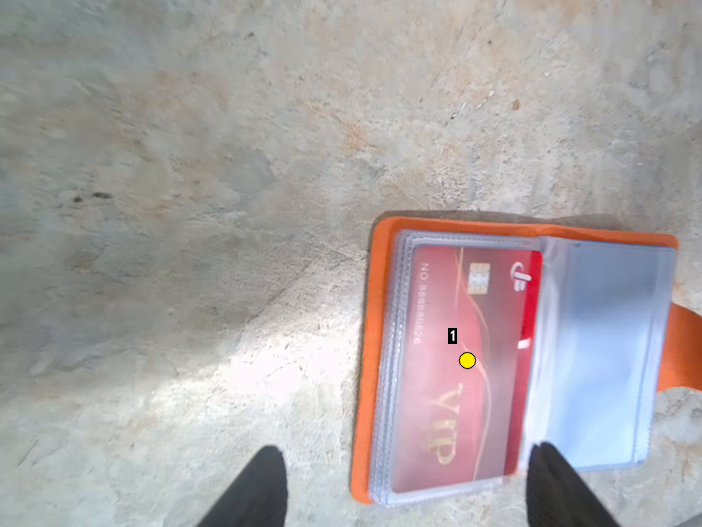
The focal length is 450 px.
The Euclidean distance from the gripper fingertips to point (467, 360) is 3.1in.
